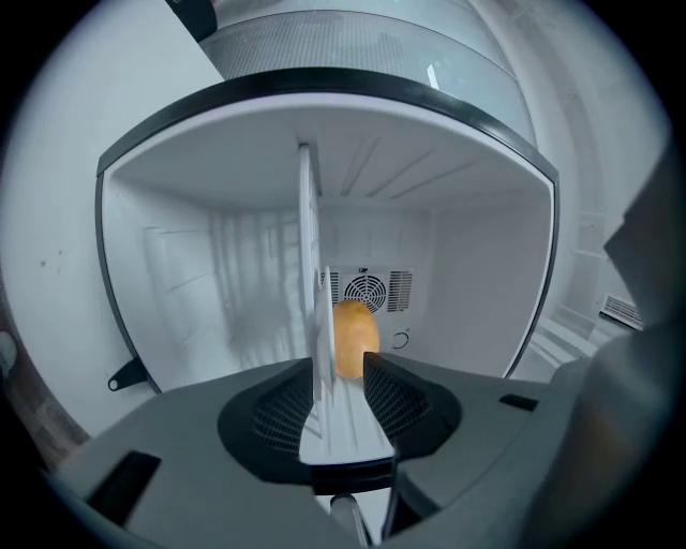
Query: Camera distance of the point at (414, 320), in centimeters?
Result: Close to 32.9 cm.
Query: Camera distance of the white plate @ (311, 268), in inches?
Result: Roughly 4.8 in from the viewpoint.
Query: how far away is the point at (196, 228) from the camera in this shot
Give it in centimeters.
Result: Depth: 16.4 cm.
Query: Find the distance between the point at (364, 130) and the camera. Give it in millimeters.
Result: I'd estimate 72 mm.
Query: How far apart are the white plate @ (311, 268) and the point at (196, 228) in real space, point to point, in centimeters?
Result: It comes to 17.9 cm.
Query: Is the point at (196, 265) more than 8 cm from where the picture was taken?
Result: Yes
